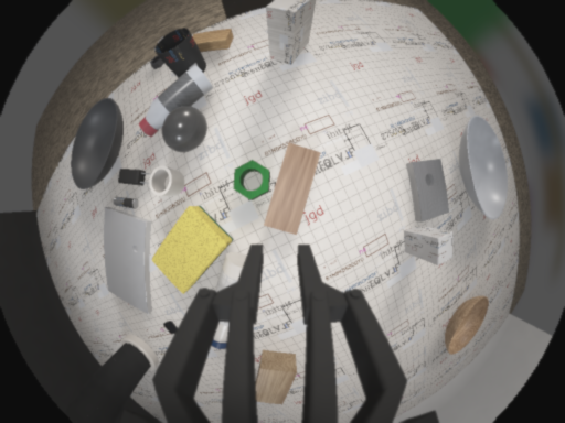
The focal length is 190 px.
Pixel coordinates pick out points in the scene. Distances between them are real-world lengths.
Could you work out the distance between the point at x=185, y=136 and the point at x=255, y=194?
4 inches

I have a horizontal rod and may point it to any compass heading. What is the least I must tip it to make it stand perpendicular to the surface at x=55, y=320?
0 deg

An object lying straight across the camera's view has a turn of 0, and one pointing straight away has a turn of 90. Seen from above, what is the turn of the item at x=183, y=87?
39 deg

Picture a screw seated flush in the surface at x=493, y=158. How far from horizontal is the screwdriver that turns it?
37 deg

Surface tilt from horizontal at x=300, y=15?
89 deg

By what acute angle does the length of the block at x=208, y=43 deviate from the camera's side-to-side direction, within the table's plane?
6 deg

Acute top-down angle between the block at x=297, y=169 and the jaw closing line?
74 deg

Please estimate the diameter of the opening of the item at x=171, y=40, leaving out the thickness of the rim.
2 inches

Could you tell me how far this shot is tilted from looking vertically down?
2 deg

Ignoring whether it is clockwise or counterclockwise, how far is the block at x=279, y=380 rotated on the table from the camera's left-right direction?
79 deg

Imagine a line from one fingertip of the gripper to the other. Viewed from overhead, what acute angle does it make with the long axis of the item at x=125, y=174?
8 deg

